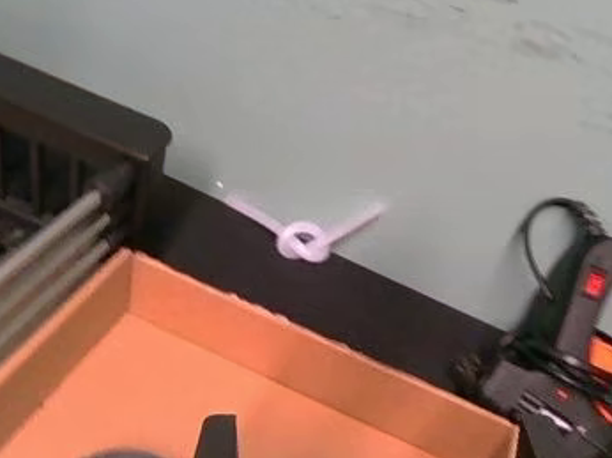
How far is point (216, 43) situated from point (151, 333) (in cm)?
15.7

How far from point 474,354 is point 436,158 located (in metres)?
0.11

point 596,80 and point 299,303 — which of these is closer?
point 596,80

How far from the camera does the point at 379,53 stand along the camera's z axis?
341 mm

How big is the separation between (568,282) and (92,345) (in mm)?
228

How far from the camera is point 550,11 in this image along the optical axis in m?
0.30

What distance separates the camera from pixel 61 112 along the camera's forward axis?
0.33 meters

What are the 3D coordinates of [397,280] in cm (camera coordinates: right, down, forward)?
(5.4, 3.0, 41.1)

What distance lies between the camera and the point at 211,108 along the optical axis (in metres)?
0.40

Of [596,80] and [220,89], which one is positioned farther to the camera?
[220,89]

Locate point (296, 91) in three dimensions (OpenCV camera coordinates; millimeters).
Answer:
(-5, -74, 373)

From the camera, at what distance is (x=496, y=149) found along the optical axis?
0.34 m

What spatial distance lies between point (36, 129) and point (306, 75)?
134 mm

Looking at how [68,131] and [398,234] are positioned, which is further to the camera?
[398,234]

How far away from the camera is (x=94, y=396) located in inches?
12.38

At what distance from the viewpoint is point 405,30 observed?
0.33 meters

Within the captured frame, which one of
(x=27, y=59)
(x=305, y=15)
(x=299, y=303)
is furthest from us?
(x=27, y=59)

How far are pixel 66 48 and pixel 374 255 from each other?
22.3cm

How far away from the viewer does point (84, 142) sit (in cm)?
31.8

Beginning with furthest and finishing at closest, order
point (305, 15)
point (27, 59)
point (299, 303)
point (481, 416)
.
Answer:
point (27, 59) > point (299, 303) > point (305, 15) > point (481, 416)

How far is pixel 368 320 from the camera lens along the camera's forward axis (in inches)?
15.11

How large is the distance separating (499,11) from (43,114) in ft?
0.69

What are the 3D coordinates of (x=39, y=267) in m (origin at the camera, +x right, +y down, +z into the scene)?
(-0.103, 0.015, 0.278)
